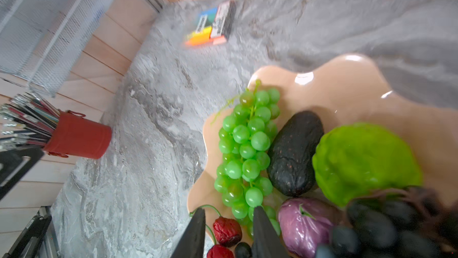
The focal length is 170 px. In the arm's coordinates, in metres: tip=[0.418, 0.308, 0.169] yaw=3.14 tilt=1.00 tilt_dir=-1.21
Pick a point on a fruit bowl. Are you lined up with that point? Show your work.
Fruit bowl: pixel (345, 90)
Where the gripper would land, going straight down: (287, 212)
Gap right in the picture ~ 0.087 m
Gap up in the picture ~ 0.113 m
Picture right, in the arm's axes = (cos(yaw), sin(yaw)) = (cos(3.14), sin(3.14)) = (-1.000, 0.002)
Picture up, in the arm's axes = (-sin(yaw), cos(yaw)) = (-0.002, -1.000)
Move = gap right * picture right + gap up * picture up = 0.087 * (-1.000, 0.002) + 0.113 * (-0.002, -1.000) = (-0.087, -0.113) m
Target = tip + move = (0.418, 0.308) + (-0.087, -0.113) = (0.331, 0.195) m
Distance to move = sqrt((-0.087)**2 + (-0.113)**2) = 0.143 m
Lined up (within 0.02 m)? 0.143 >= 0.02, so no
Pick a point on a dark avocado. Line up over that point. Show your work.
Dark avocado: pixel (292, 149)
Where the gripper would land, going straight down: (287, 212)
Gap right in the picture ~ 0.026 m
Gap up in the picture ~ 0.056 m
Picture right, in the arm's axes = (cos(yaw), sin(yaw)) = (cos(3.14), sin(3.14)) = (-1.000, 0.002)
Picture up, in the arm's axes = (-sin(yaw), cos(yaw)) = (-0.002, -1.000)
Move = gap right * picture right + gap up * picture up = 0.026 * (-1.000, 0.002) + 0.056 * (-0.002, -1.000) = (-0.026, -0.056) m
Target = tip + move = (0.418, 0.308) + (-0.026, -0.056) = (0.392, 0.252) m
Distance to move = sqrt((-0.026)**2 + (-0.056)**2) = 0.062 m
Lined up before the move (within 0.02 m)? 0.062 >= 0.02, so no
